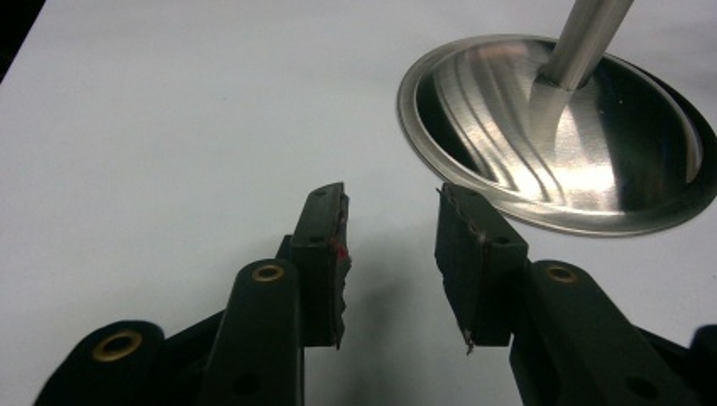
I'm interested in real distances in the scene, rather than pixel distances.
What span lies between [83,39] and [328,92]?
0.522 ft

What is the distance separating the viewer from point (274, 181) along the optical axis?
149 mm

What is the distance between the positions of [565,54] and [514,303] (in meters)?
0.150

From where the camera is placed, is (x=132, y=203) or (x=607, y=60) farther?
(x=607, y=60)

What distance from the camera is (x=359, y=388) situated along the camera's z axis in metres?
0.100

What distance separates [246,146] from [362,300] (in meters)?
0.088

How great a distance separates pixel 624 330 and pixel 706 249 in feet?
0.382

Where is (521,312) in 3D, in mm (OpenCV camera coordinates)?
(28, 19, 62)

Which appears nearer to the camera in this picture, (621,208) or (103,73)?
(621,208)

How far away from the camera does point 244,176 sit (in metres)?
0.150

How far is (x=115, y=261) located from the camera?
0.125m

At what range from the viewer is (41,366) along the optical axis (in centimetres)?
10.4

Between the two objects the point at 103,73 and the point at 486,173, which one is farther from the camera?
the point at 103,73

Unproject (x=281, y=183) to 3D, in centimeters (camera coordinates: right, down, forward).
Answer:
(-3.0, -0.8, 14.8)

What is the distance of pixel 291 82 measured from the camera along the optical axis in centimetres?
19.3

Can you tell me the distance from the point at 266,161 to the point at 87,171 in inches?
2.92

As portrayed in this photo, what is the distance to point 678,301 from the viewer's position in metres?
0.116

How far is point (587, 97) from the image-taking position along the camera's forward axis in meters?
0.179

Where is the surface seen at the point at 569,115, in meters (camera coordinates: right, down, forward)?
(0.099, -0.040, 0.170)

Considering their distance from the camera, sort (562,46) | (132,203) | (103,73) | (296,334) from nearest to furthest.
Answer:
1. (296,334)
2. (132,203)
3. (562,46)
4. (103,73)

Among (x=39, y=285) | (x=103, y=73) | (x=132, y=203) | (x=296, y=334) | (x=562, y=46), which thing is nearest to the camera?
(x=296, y=334)

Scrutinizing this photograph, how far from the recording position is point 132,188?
145 millimetres

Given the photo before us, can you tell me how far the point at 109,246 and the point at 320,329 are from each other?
9.8 centimetres
